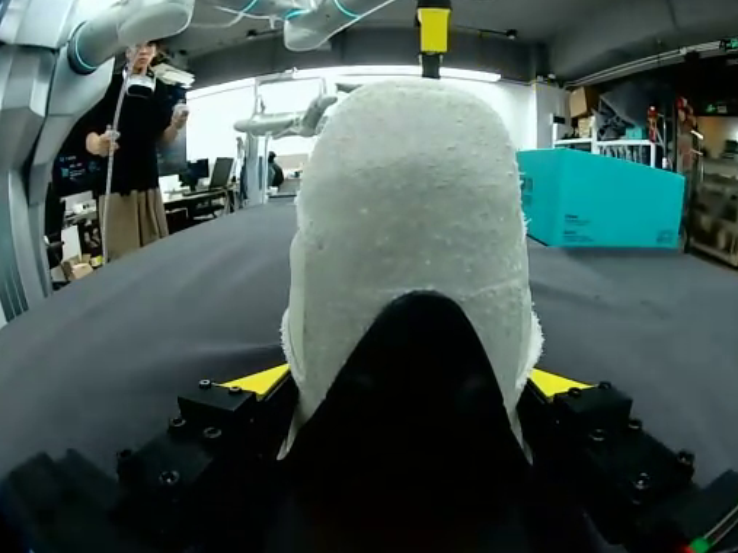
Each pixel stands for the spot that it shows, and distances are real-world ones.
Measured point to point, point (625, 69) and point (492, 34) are 7.5 feet apart.
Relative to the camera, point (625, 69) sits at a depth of 7.4 feet.
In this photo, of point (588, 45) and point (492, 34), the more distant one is point (492, 34).
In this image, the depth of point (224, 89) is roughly 13.6 feet.
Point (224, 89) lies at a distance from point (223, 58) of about 2.0 feet.
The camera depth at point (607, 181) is 1.0 feet.
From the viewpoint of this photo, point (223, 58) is 12.7 feet away.
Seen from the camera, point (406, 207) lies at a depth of 0.2 feet.
